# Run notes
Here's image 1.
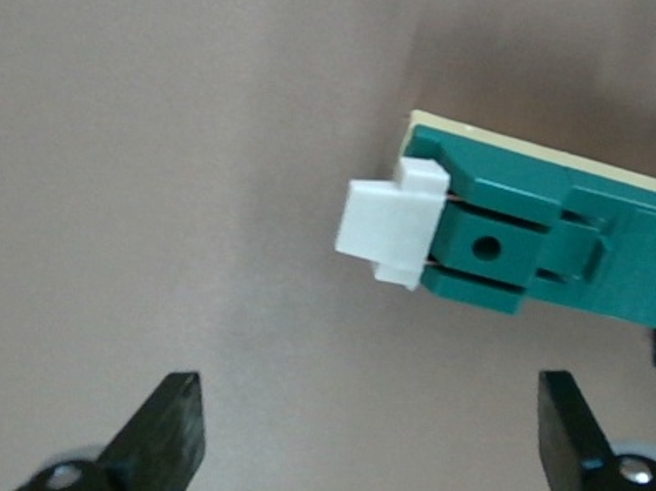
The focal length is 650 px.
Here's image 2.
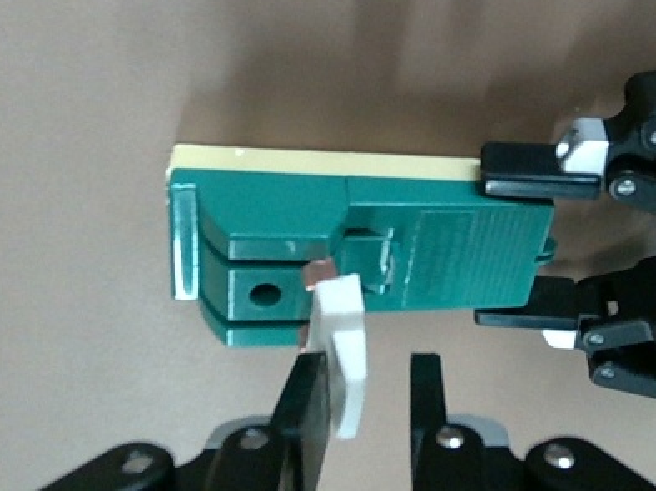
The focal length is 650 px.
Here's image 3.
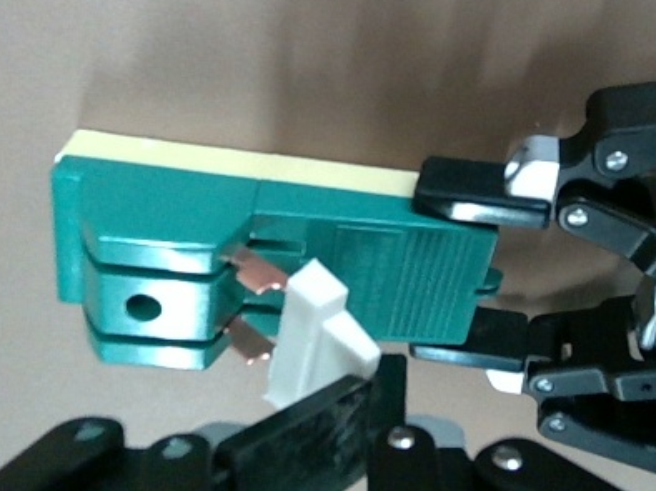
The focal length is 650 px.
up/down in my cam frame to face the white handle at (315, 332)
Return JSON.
{"value": "up"}
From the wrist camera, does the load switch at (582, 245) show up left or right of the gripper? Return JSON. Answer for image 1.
{"value": "right"}
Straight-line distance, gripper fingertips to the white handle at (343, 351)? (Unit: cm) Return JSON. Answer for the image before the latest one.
{"value_cm": 2.0}
